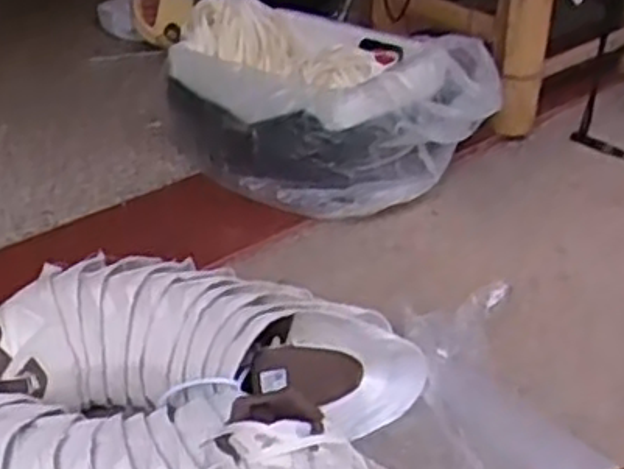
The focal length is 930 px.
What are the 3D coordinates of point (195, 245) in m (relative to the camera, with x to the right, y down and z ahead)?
(-0.150, 0.014, 1.189)

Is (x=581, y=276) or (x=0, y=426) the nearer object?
(x=0, y=426)

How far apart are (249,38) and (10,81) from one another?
0.501 m

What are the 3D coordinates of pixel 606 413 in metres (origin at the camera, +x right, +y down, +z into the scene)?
(0.335, 0.204, 1.091)

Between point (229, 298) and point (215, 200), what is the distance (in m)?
0.358

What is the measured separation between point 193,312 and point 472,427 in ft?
0.950

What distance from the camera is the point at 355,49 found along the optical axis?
1348mm

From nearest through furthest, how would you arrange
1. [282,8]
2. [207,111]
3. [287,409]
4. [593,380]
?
[287,409]
[593,380]
[207,111]
[282,8]

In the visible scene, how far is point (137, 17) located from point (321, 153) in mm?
650

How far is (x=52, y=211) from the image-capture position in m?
1.244

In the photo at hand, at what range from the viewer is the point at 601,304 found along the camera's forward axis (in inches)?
46.45

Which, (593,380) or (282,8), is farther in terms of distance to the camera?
(282,8)

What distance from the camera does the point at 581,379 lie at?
1.111 metres

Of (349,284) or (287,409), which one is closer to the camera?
(287,409)

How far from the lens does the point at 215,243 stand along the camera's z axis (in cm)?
118.8

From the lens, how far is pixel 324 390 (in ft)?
3.107

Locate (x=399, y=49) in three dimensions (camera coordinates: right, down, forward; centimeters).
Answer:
(12.3, -26.1, 131.5)

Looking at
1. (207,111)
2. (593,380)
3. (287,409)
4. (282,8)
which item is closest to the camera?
(287,409)

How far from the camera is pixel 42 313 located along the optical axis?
2.885 feet

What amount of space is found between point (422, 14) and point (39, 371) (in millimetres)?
848

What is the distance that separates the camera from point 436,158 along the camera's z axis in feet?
4.123

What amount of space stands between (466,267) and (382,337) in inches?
11.60

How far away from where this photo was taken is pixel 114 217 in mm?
1232
